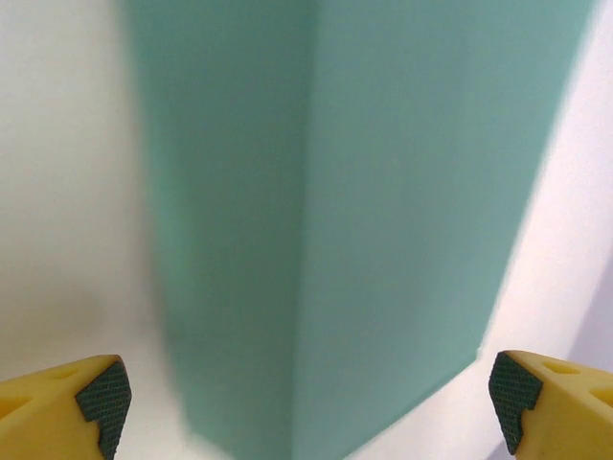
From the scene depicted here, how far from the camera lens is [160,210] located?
96 millimetres

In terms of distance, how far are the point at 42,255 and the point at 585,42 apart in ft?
0.836

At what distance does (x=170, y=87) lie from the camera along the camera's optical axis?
84 millimetres

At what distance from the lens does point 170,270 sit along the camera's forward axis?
10.4 cm

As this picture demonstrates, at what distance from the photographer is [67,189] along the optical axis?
81 mm

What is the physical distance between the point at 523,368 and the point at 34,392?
100 millimetres

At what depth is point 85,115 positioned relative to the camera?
7.8 centimetres

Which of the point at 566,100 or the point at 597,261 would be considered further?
the point at 597,261

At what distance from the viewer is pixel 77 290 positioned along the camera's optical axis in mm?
91

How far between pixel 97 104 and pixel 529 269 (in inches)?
12.02

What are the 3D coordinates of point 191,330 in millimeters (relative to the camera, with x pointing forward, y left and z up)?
(115, 36, -31)

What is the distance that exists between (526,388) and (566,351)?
543 millimetres

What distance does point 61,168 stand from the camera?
0.258 feet

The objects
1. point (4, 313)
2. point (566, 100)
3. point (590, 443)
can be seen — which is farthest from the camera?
point (566, 100)

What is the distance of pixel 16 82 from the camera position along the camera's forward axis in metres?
0.069

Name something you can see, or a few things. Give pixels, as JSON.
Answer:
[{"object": "paper box", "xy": [334, 211]}]

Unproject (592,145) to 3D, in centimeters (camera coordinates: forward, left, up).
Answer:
(26.2, -20.1, 6.0)

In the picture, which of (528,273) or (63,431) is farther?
(528,273)
